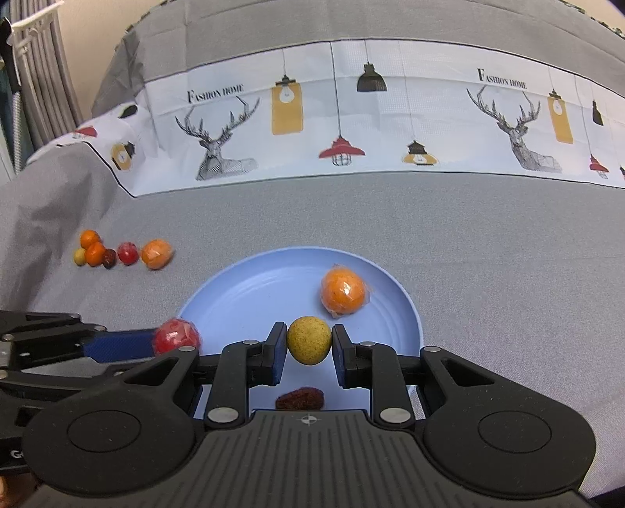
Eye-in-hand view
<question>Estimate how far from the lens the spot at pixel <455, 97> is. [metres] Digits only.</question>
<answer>0.459</answer>
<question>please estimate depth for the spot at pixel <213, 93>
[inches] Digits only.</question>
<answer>20.7</answer>
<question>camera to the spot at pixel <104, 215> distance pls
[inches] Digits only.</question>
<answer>17.4</answer>
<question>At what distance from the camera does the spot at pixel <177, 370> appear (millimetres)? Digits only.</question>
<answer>76</answer>
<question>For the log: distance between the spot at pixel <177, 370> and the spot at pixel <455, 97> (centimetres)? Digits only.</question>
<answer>61.5</answer>
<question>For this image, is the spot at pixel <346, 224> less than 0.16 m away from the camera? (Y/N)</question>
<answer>N</answer>
